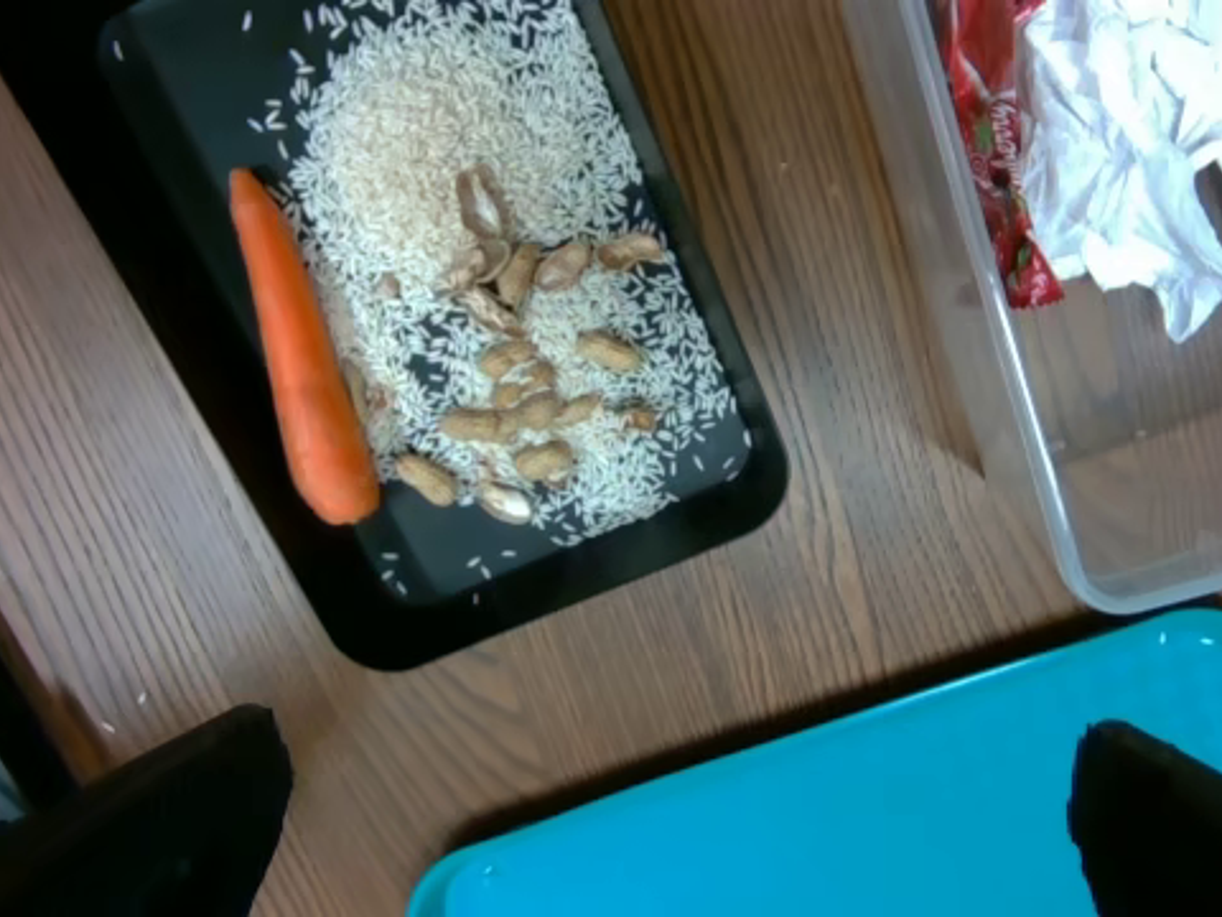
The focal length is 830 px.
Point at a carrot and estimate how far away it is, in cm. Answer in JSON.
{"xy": [327, 447], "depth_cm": 30.9}
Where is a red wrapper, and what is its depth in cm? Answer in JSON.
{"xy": [976, 87], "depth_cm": 27.2}
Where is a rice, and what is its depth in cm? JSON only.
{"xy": [462, 87], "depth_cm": 29.6}
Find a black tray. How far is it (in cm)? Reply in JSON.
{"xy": [138, 174], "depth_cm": 29.9}
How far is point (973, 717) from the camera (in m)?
0.373
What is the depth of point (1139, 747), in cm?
8.5
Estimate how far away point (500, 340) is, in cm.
31.9
